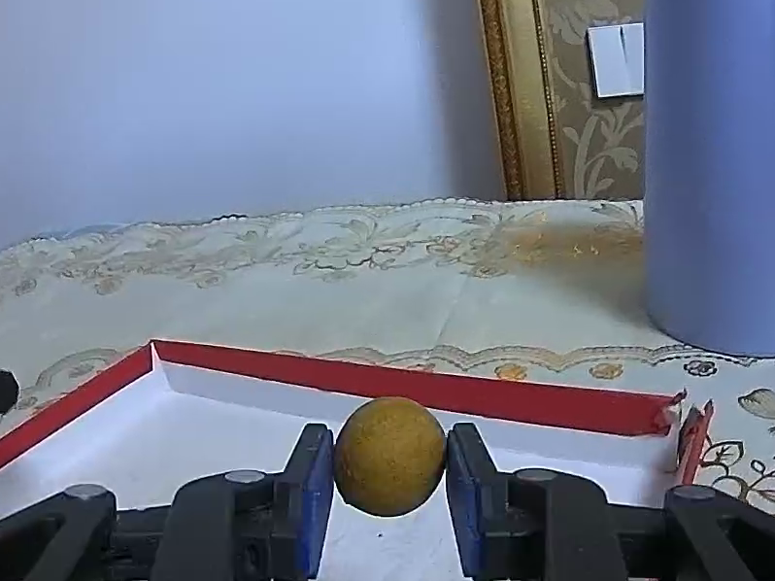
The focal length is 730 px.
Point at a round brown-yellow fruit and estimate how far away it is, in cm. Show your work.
Location: (389, 455)
Edge pixels: (389, 396), (389, 518)
Size in pixels = 518 − 396 = 122 px
Actual size ≈ 2.2 cm
Distance = focal length × actual size ÷ size in pixels = 730 × 2.2 ÷ 122 = 13.2 cm
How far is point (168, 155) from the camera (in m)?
1.076
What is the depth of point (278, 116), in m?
1.033
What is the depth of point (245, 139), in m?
1.051
